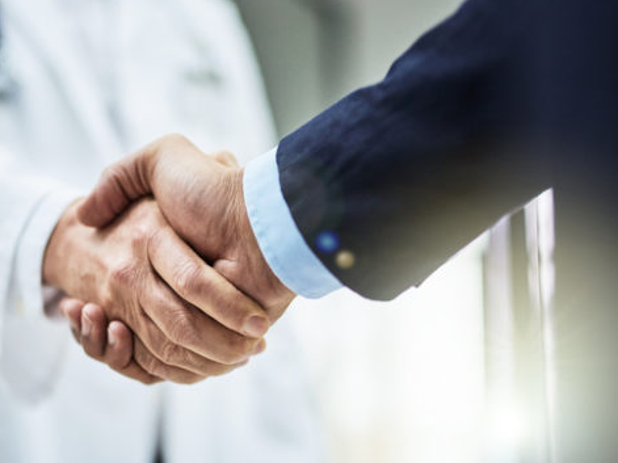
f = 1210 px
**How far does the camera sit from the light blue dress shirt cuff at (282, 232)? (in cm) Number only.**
76.8

